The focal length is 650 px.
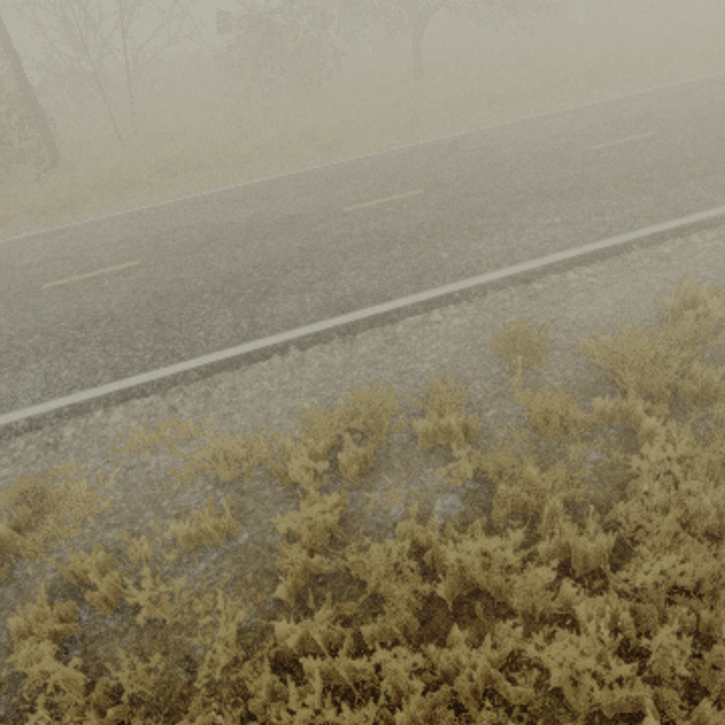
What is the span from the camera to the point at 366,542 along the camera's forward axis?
497cm

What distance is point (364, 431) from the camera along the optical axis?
6.16 m

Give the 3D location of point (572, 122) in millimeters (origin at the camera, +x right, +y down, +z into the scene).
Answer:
(4717, -5357, 13956)

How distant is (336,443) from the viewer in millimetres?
6405

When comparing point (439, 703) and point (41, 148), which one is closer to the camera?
point (439, 703)

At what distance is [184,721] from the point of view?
172 inches

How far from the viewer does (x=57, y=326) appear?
373 inches

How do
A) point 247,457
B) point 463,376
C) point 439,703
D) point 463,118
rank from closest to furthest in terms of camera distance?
point 439,703 < point 247,457 < point 463,376 < point 463,118

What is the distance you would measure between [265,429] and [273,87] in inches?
771

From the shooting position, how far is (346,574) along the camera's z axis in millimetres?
5242

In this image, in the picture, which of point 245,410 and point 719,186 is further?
point 719,186

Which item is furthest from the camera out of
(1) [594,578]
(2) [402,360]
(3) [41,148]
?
(3) [41,148]

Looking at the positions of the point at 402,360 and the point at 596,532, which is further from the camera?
the point at 402,360

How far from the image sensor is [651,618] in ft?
14.1

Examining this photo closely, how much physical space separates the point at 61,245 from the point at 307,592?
32.2ft

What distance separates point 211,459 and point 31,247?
28.5 feet

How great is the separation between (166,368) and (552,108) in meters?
12.4

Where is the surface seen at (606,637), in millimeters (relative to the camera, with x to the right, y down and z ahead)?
(1617, 1804, 4121)

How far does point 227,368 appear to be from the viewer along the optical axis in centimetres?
802

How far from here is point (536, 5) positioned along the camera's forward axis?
65.2 feet

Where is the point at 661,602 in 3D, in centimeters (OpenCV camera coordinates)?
(209, 168, 434)

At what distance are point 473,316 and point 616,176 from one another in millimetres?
4644

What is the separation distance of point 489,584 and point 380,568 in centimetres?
91
